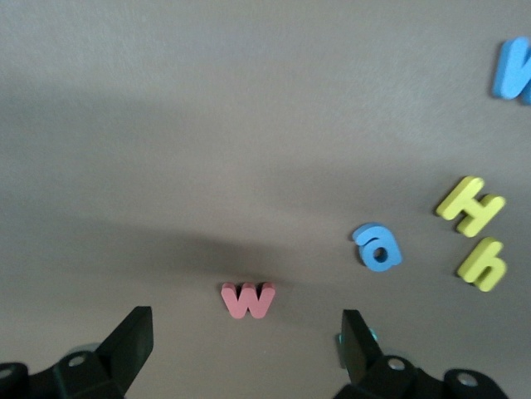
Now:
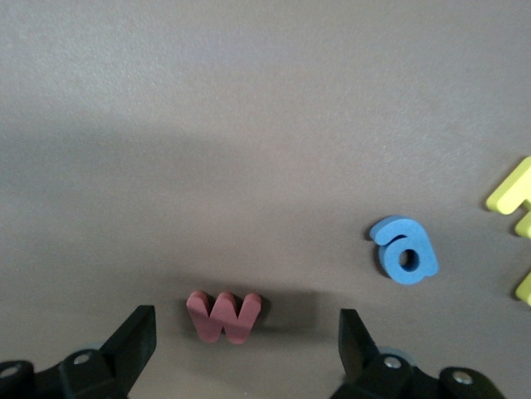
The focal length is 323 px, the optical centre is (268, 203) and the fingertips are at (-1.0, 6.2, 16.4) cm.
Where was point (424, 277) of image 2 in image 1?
[391, 266]
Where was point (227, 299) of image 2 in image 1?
[250, 288]
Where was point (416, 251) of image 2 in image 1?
[386, 248]
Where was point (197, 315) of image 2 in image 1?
[229, 300]
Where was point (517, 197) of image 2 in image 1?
[457, 208]
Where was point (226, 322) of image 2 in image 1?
[250, 303]
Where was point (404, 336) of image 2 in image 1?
[379, 306]
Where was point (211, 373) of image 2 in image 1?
[239, 339]
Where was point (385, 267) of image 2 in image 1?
[363, 260]
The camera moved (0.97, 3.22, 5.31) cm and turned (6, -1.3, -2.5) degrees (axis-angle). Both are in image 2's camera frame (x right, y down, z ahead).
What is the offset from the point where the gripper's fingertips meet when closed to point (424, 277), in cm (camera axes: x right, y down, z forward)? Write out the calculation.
Same point in image 1: (391, 266)
Lens distortion: small
Corrected for the turn = (391, 266) rotated by (-6, 1.3, 2.5) degrees = (399, 308)
Disparity in y = 308 − 277 = 31 px
Pixels from centre = 308 − 203 = 105 px
Depth = (focal length × move down − pixels from centre × move ahead) ÷ disparity = (323 × 3.22 − 105 × 5.31) ÷ 31 = (1040.06 − 557.55) ÷ 31 = 482.51 ÷ 31 = 15.6 cm
Right of the camera = (x − centre x) × depth ÷ focal length = (424 − 268) × 15.6 ÷ 323 = 7.5 cm
Down from the camera = (y − centre y) × depth ÷ focal length = (277 − 203) × 15.6 ÷ 323 = 3.6 cm
Offset = (right, down, depth) − fingertips = (7.5, 3.6, 15.6) − (-1.0, 6.2, 16.4) = (8.5, -2.6, -0.8) cm
If I closed now, would that point be between the fingertips? no
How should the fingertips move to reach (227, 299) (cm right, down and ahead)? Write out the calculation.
Same point in image 1: (250, 288)
Lens distortion: small
Corrected for the turn = (250, 288) rotated by (-6, 1.3, 2.5) degrees = (252, 324)
Disparity in x = 252 − 227 = 25 px
Pixels from centre = 252 − 268 = -16 px
Depth = (focal length × move right − pixels from centre × move ahead) ÷ disparity = (323 × 0.97 − (-16) × 5.31) ÷ 25 = (313.31 − (-84.96)) ÷ 25 = 398.27 ÷ 25 = 15.9 cm
Right of the camera = (x − centre x) × depth ÷ focal length = (227 − 268) × 15.9 ÷ 323 = -2.0 cm
Down from the camera = (y − centre y) × depth ÷ focal length = (299 − 203) × 15.9 ÷ 323 = 4.7 cm
Offset = (right, down, depth) − fingertips = (-2.0, 4.7, 15.9) − (-1.0, 6.2, 16.4) = (-1.0, -1.5, -0.5) cm
If I closed now, would that point be between the fingertips? maybe
